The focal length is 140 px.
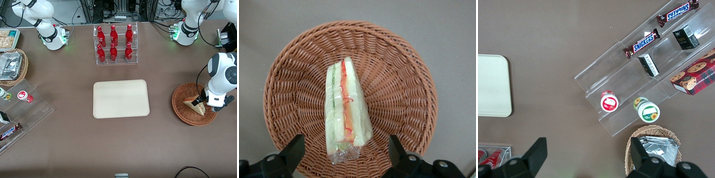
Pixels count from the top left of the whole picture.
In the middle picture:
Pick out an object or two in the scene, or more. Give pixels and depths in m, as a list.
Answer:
- basket [397, 73]: 0.267 m

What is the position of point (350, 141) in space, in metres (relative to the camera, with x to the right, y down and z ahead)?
(-0.010, 0.059, 0.170)

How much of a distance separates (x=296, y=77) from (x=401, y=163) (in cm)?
24.0

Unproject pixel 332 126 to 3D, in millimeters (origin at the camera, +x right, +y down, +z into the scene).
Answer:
(-33, 45, 179)

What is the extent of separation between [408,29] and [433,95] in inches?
5.14

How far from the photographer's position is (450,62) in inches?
10.64

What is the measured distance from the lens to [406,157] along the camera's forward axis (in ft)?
0.348

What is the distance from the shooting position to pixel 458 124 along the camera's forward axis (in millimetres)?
288

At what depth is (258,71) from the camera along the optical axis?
296mm

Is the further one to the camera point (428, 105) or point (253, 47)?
point (253, 47)

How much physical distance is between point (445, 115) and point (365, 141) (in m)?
0.202

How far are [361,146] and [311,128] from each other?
16.0cm

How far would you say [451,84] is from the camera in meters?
0.276

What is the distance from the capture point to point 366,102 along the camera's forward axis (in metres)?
0.275

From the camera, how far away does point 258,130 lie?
0.318 m

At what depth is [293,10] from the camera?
0.273 metres

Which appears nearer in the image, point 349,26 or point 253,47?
point 349,26
